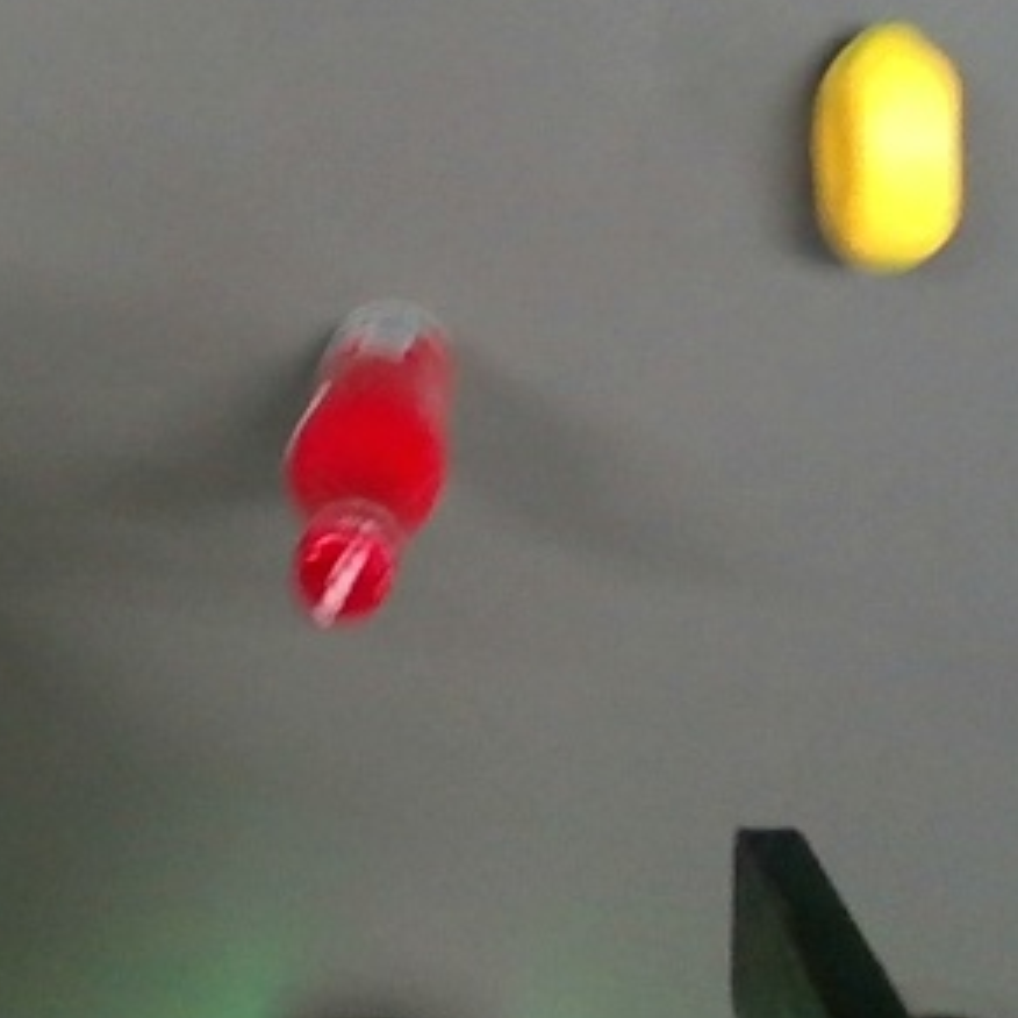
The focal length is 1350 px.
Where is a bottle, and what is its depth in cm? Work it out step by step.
Pixel: (371, 447)
Endpoints: (287, 460), (443, 467)
Size in pixels = sqrt((443 - 287)^2 + (467 - 460)^2) = 156 px
True size ≈ 5.2 cm
Depth = focal length * true size / size in pixels = 1350 * 5.2 / 156 = 45.0 cm
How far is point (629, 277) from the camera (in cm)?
53.0
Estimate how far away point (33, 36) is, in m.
0.51
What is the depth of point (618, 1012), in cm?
64.4
